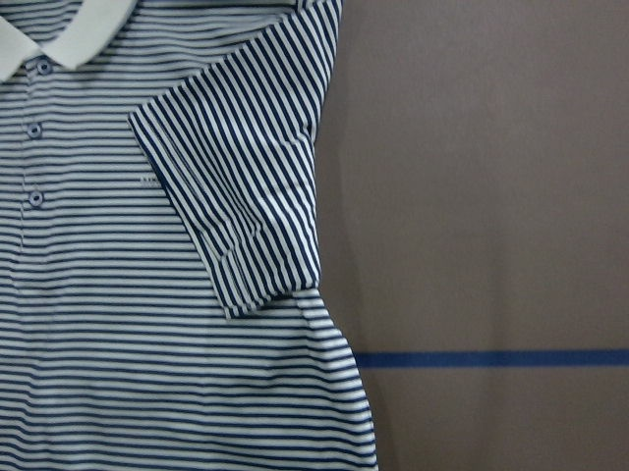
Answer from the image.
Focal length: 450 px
I want to know how far the point at (161, 400) is from the camera. A rough figure will do.
=> About 0.29 m.
Please determine how far apart the point at (372, 41) and the point at (390, 140) are. A rough figure will do.
=> About 0.07 m.
Give me the depth of the point at (101, 333). A rough figure will do.
=> About 0.31 m.
What distance is the point at (550, 253) from the camera at? A rough figure will do.
=> About 0.27 m.
